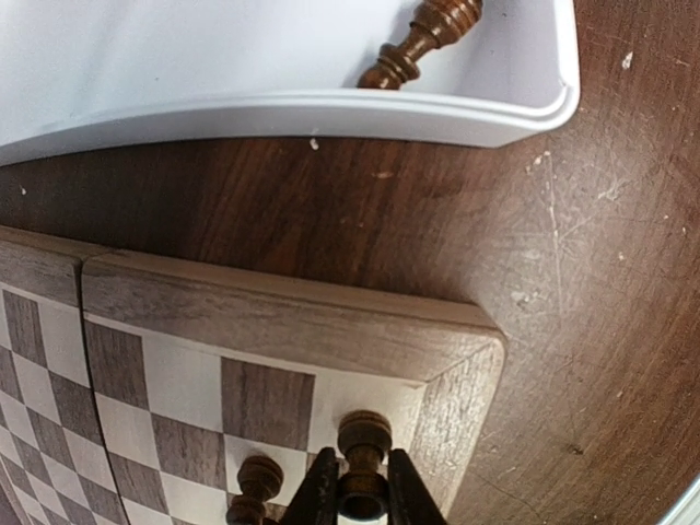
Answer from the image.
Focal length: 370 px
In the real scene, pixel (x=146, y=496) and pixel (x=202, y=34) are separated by 19.1 centimeters, point to point.
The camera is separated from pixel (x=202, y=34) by 10.5 centimeters.
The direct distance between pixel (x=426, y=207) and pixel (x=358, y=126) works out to 3.6 centimeters.
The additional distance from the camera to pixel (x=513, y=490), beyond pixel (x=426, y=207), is 2.3 centimeters.
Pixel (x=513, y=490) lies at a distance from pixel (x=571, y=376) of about 6.2 centimeters.
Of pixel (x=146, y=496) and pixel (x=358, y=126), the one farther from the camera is pixel (x=146, y=496).
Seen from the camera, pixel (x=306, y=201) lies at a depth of 12.0 centimeters.
